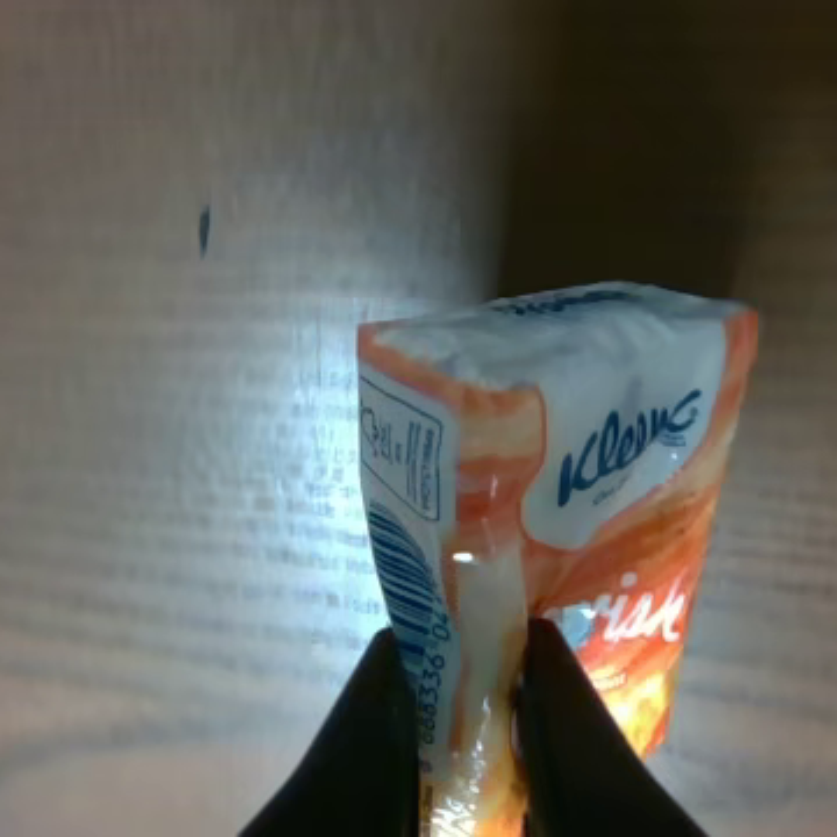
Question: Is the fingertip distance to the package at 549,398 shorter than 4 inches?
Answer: yes

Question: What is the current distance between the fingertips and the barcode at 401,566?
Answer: Estimated at 0.025 metres.

